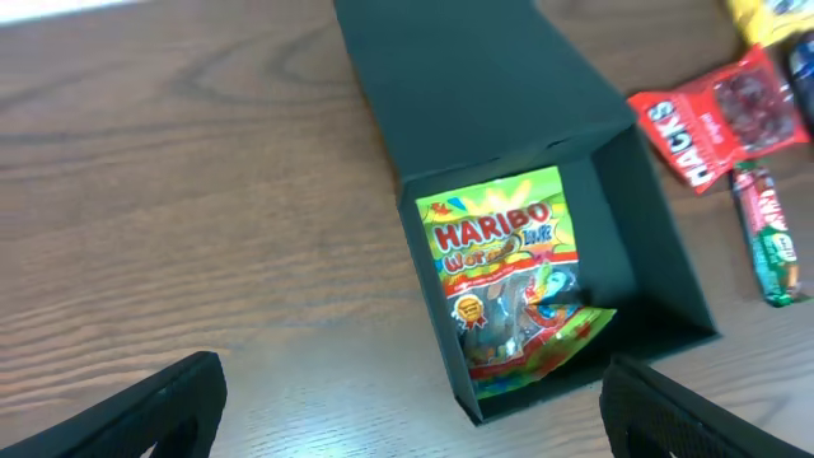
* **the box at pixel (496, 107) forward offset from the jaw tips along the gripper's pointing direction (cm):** 28.0
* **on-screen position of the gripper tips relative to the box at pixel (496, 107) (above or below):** below
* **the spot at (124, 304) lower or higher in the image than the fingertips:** higher
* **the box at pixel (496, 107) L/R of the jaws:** right
